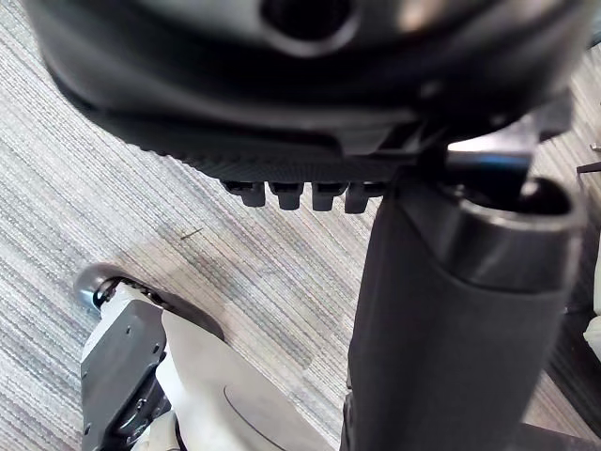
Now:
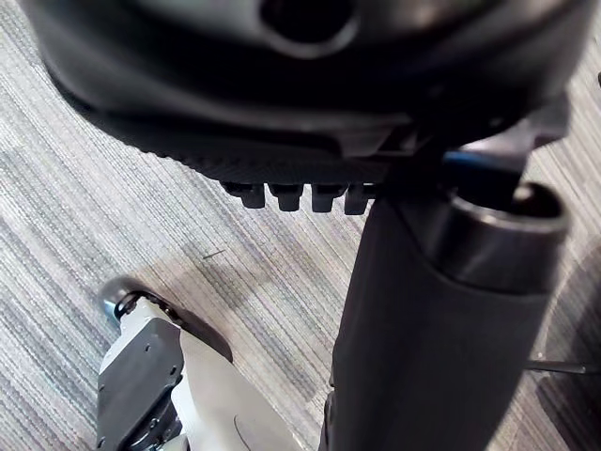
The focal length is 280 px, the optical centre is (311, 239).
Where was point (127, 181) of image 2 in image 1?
[85, 164]
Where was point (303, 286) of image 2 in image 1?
[289, 257]
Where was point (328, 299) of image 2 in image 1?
[315, 268]
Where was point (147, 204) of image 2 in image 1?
[112, 187]
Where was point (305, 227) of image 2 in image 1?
hidden
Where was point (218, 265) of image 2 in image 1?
[197, 245]
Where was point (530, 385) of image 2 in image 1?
hidden
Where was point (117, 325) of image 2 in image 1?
[98, 315]
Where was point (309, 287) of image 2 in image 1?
[295, 258]
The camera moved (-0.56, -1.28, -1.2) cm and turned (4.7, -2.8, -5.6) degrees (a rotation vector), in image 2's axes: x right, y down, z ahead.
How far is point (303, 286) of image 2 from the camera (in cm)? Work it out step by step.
In image 1: (289, 257)
Lens distortion: small
Without the rotation = (289, 257) rotated by (-4.7, 2.8, 5.6) degrees = (300, 279)
Disparity in y = 279 - 286 = -7 px, too small to triangulate
Estimated depth ≈ 47.5 cm
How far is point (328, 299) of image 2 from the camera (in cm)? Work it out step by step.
In image 1: (315, 268)
Lens distortion: small
Without the rotation = (315, 268) rotated by (-4.7, 2.8, 5.6) degrees = (325, 292)
Disparity in y = 292 - 299 = -7 px, too small to triangulate
Estimated depth ≈ 48.5 cm
